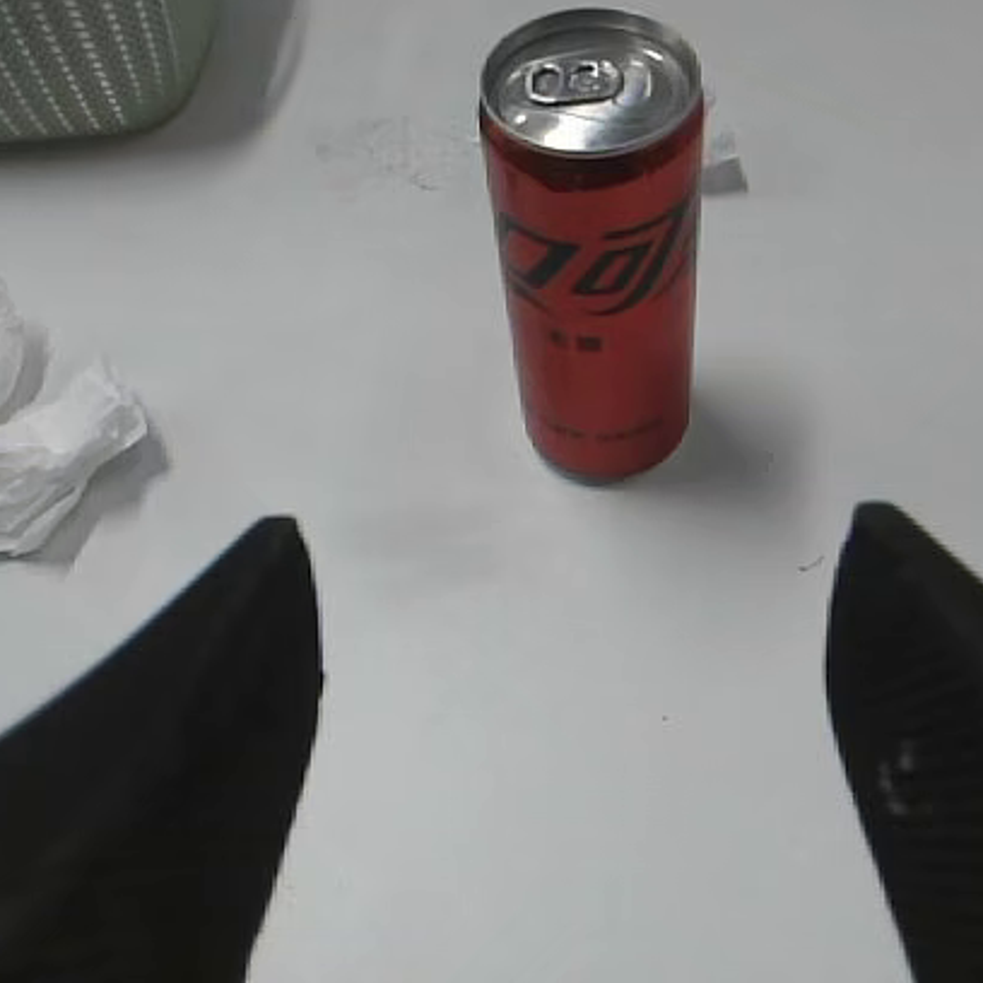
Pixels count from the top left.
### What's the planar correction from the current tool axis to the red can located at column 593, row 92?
0.7 cm right and 1.5 cm up

